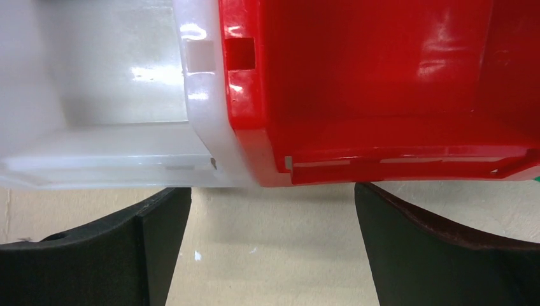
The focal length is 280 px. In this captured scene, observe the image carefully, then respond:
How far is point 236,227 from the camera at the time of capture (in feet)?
0.57

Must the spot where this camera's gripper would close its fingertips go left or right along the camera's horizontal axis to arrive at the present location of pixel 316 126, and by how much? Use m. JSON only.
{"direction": "right", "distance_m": 0.021}

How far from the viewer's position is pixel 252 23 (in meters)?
0.06

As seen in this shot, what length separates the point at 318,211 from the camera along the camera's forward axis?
166mm

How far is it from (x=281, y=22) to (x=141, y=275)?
0.398 ft

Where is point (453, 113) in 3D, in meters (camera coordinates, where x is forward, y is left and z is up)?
(0.140, -0.091, 0.022)

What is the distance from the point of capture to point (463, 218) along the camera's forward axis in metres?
0.16

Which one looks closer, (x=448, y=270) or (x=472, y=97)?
(x=448, y=270)

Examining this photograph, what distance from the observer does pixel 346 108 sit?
0.14 m

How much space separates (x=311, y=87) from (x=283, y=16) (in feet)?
0.12

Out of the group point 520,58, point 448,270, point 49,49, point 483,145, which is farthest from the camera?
point 49,49

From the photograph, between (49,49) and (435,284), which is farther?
(49,49)

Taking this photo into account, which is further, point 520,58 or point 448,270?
point 520,58

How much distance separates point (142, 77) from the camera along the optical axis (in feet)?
0.48

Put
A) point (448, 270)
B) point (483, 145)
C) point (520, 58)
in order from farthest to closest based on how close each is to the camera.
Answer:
point (520, 58)
point (483, 145)
point (448, 270)

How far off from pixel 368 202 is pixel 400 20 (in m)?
0.09

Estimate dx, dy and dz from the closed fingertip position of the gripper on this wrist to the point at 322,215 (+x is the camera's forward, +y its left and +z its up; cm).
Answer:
(1.7, -3.0, -1.9)

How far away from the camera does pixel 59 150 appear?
0.407ft

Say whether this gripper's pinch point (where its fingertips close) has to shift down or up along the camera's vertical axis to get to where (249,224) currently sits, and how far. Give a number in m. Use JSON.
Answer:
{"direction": "down", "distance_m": 0.026}

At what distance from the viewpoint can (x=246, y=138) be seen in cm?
7.5

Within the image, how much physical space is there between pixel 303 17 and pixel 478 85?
0.305ft

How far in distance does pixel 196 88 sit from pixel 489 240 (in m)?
0.08

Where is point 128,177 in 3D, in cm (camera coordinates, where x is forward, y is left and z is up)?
(11.9, 6.3, -0.9)

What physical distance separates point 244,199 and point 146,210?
0.238 feet

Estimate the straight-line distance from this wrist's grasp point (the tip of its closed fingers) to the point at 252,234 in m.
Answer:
0.04

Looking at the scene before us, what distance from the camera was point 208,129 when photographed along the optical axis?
7.4cm

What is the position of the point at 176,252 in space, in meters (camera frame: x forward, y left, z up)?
(0.129, 0.046, -0.044)
